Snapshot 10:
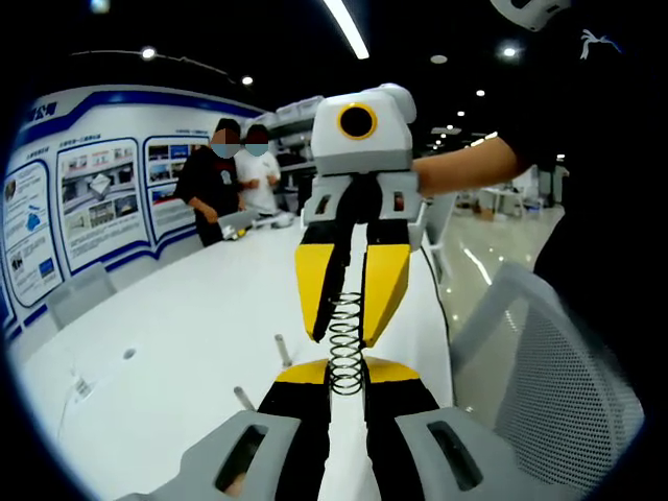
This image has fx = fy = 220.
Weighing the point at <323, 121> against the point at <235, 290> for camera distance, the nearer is the point at <323, 121>.
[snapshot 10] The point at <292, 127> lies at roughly two hundred thirty-nine centimetres from the camera.
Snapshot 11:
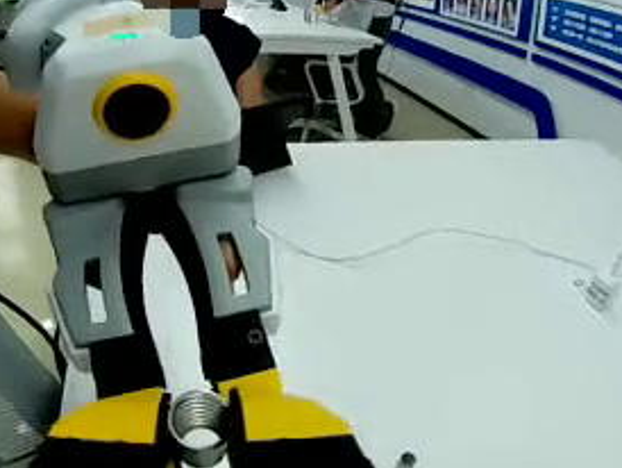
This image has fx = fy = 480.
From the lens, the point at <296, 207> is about sixty-six centimetres away.
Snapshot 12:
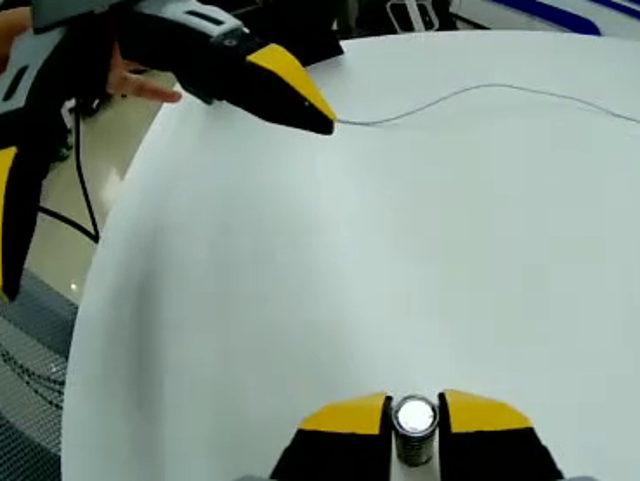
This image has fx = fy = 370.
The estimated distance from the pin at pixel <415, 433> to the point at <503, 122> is thirty-four centimetres.
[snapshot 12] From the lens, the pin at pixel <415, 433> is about ten centimetres away.
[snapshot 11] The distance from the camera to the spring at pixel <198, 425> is eleven centimetres.
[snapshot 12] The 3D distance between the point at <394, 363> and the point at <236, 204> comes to eighteen centimetres.
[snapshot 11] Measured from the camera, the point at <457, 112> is three hundred fifty-six centimetres away.
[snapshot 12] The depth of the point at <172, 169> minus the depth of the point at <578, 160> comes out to nine centimetres.
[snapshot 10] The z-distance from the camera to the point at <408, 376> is eight centimetres.
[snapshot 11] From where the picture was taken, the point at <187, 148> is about seventeen centimetres away.
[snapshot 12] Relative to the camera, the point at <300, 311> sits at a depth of twenty-one centimetres.
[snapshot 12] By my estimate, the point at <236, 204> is thirty centimetres from the camera.
